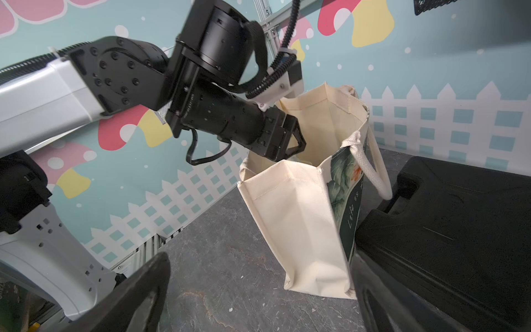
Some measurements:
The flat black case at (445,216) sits 34.5 centimetres from the gripper's fingertips.
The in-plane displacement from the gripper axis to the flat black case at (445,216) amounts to 28.4 centimetres to the right and 11.2 centimetres down.
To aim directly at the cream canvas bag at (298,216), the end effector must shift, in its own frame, down.
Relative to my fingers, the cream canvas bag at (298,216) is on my right.
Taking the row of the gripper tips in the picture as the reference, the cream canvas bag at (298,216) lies above it.
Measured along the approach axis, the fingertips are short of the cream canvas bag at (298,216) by 14.8 centimetres.
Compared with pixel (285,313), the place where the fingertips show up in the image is higher.
